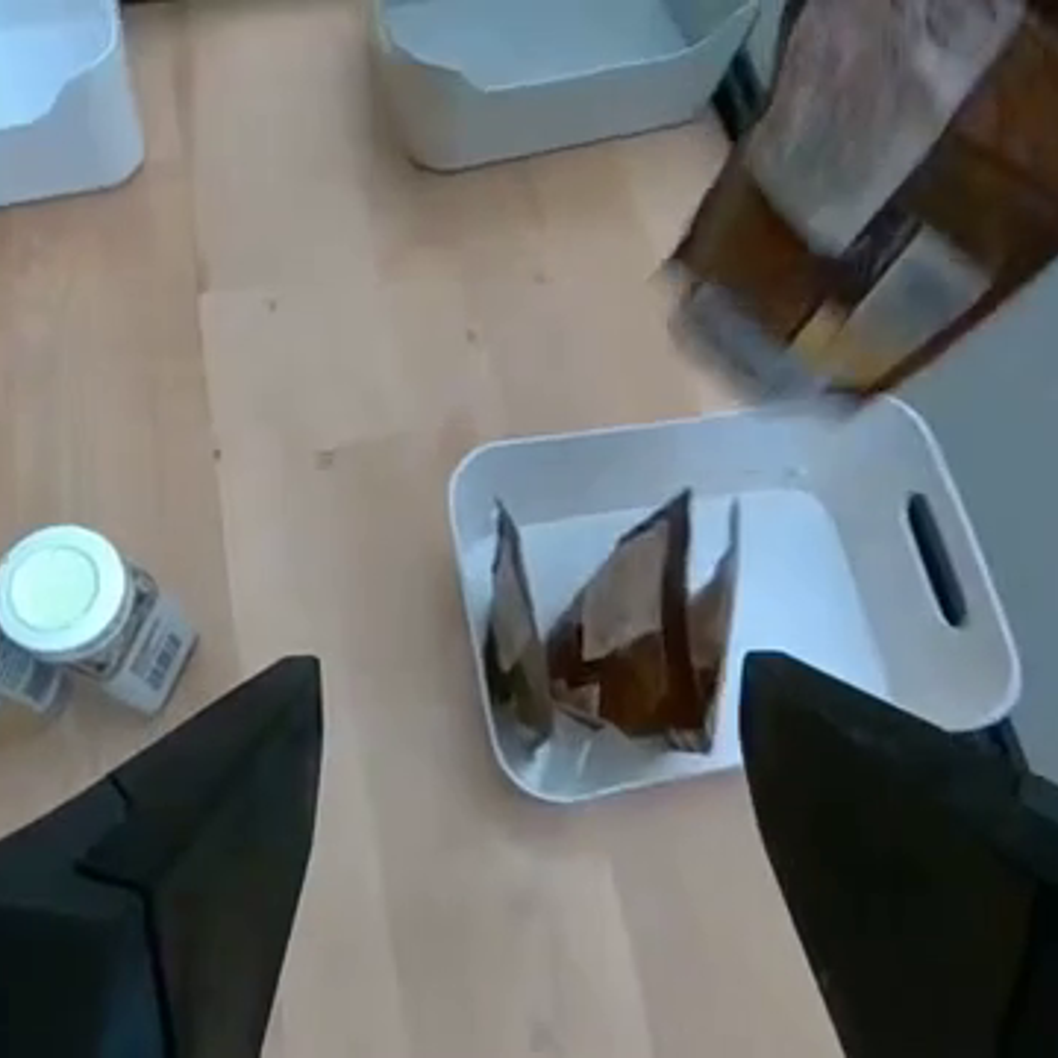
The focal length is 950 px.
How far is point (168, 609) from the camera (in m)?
0.376
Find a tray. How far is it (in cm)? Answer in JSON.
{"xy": [965, 636], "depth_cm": 36.8}
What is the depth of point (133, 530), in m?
0.440
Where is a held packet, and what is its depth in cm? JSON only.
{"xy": [950, 163], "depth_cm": 18.3}
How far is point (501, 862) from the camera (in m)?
0.392
